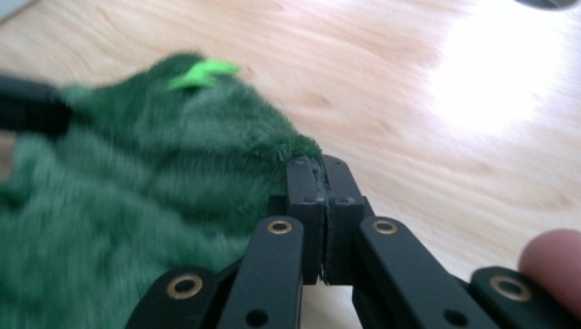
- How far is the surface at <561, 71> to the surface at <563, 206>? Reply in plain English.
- Somewhere around 0.087 m.
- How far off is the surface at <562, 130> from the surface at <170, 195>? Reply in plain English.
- It comes to 0.186 m.
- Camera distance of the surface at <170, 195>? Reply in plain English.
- Roughly 0.106 m from the viewpoint.
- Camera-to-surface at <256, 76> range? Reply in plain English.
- Maybe 0.176 m.
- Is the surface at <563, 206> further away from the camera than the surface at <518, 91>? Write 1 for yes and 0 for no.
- 0
